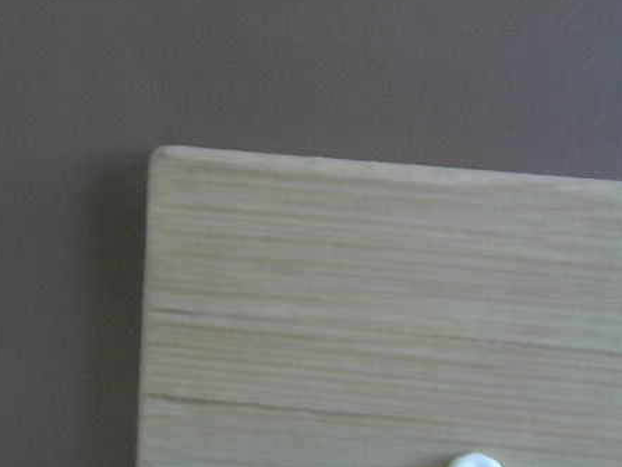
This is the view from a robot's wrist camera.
Input: In three-dimensional space, how far apart are pixel [331, 98] and pixel [223, 78]?
[A] 29 mm
[B] 52 mm
[C] 16 mm
[D] 9 mm
Output: [A]
Input: What distance separates pixel [555, 91] from pixel [92, 225]?
[A] 129 mm
[B] 64 mm
[C] 16 mm
[D] 32 mm
Output: [A]
Input: From the viewpoint of this shot, is pixel [92, 225] under 300 mm away?
[A] No
[B] Yes
Output: [B]
Input: camera to pixel [364, 154] distance pls
[A] 332 mm
[B] 171 mm
Output: [B]
Input: How far does pixel [364, 154] sit from pixel [59, 103]?
[A] 11 mm
[B] 43 mm
[C] 22 mm
[D] 83 mm
Output: [D]
